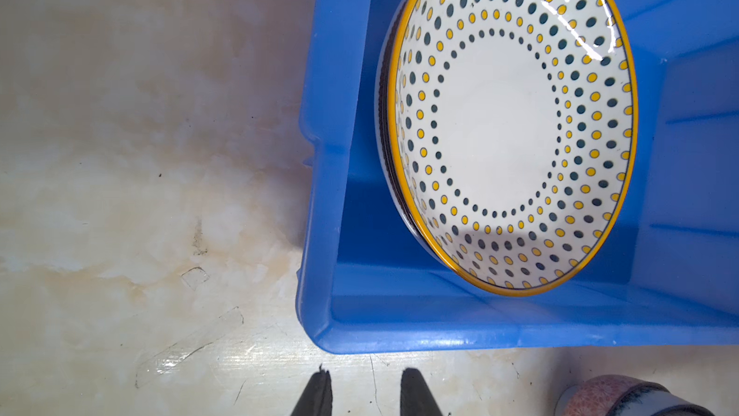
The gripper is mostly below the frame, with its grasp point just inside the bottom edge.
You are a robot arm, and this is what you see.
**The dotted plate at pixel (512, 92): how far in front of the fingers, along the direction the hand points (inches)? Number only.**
6.6

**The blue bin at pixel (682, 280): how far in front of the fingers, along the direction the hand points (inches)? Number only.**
6.4

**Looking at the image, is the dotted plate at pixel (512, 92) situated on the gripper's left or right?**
right

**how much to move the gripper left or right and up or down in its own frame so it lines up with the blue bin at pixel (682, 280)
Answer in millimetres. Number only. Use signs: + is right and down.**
295, 90

